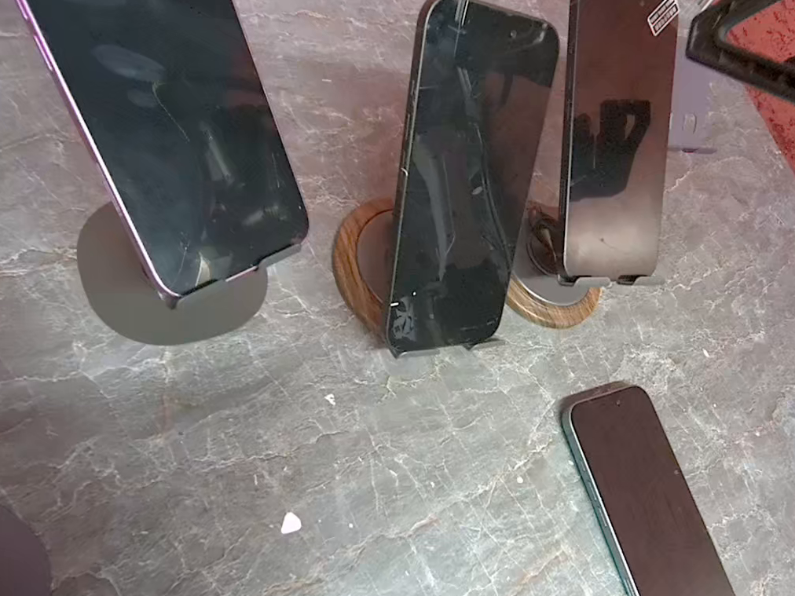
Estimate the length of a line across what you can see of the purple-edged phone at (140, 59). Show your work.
Actual size ≈ 7.0 cm
Edge pixels: (65, 94), (236, 15)
Size in the image = √((236 - 65)² + (94 - 15)²) = 188 px
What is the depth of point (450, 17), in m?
0.210
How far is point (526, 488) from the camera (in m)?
0.296
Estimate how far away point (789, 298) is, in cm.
48.1
